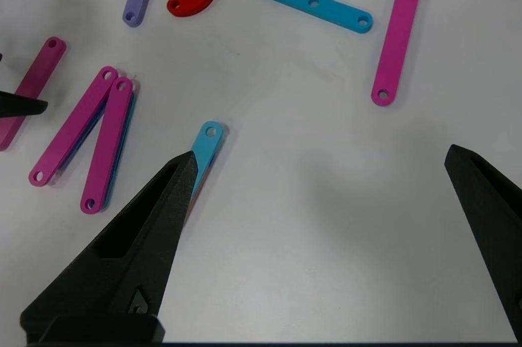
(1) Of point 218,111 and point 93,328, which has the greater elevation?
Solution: point 93,328
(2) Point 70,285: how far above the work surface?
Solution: 202mm
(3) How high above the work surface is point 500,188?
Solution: 169mm
